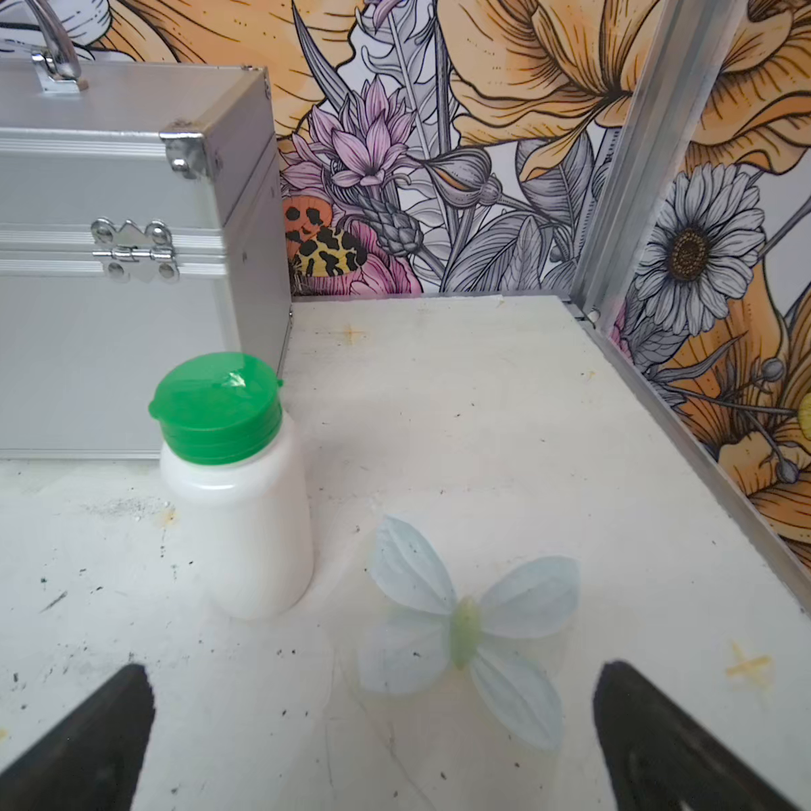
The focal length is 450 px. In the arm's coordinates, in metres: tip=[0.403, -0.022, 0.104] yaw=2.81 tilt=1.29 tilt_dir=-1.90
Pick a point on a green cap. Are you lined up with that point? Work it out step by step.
Green cap: at (217, 409)
Spot straight below the gripper: (363, 802)
Offset right in the picture ~ -0.049 m
Offset up in the picture ~ 0.076 m
Picture right, in the arm's axes = (cos(yaw), sin(yaw)) = (cos(2.81), sin(2.81)) = (-0.946, 0.326)
Picture up, in the arm's axes = (-sin(yaw), cos(yaw)) = (-0.326, -0.946)
Move = offset right * picture right + offset up * picture up = -0.049 * (-0.946, 0.326) + 0.076 * (-0.326, -0.946) = (0.022, -0.088) m
Target = tip + move = (0.403, -0.022) + (0.022, -0.088) = (0.425, -0.110) m
Distance to move = sqrt(0.022**2 + (-0.088)**2) = 0.091 m
Lined up (within 0.02 m)? 0.091 >= 0.02, so no
